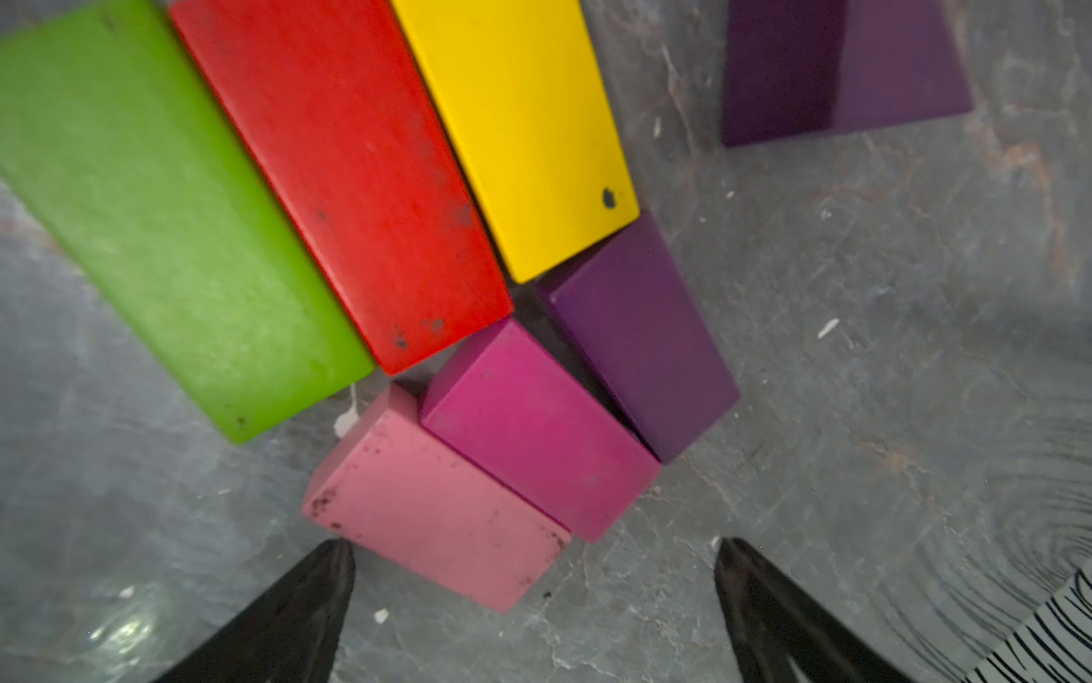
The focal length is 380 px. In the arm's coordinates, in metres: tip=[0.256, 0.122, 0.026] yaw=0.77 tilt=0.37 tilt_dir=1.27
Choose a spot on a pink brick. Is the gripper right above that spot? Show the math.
Pink brick: pixel (437, 519)
Going straight down, the gripper lands at: (532, 544)
Gap right in the picture ≈ -0.024 m
Gap up in the picture ≈ 0.013 m
Picture right, in the arm's axes = (cos(yaw), sin(yaw)) = (cos(0.77), sin(0.77)) = (0.718, 0.696)
Picture up, in the arm's axes = (-sin(yaw), cos(yaw)) = (-0.696, 0.718)
Move = gap right * picture right + gap up * picture up = -0.024 * (0.718, 0.696) + 0.013 * (-0.696, 0.718) = (-0.026, -0.007) m
Goal = tip + move = (0.256, 0.122) + (-0.026, -0.007) = (0.230, 0.115) m
Distance to move = sqrt((-0.026)^2 + (-0.007)^2) = 0.027 m
Lined up (within 0.02 m)? 0.027 >= 0.02, so no
